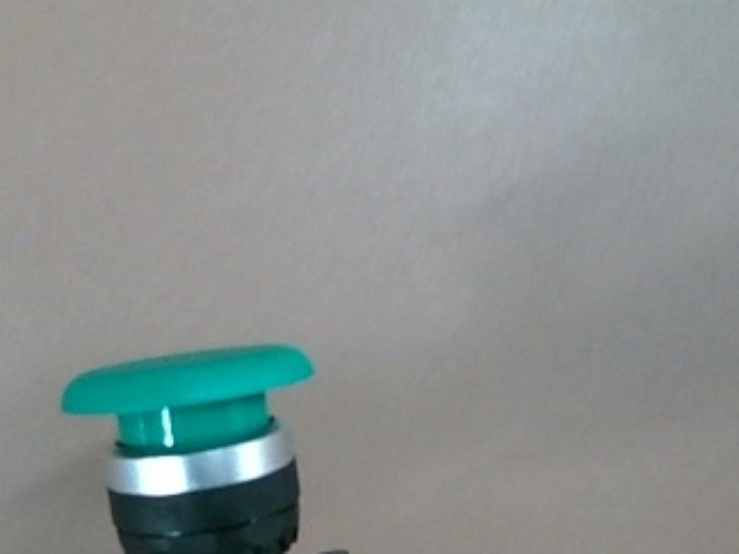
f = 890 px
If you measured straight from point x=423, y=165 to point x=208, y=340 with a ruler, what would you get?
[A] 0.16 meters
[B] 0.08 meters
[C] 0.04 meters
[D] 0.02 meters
[B] 0.08 meters

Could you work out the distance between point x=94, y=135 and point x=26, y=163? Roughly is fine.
0.02 meters

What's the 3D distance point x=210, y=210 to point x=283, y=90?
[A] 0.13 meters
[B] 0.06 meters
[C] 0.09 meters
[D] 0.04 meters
[D] 0.04 meters

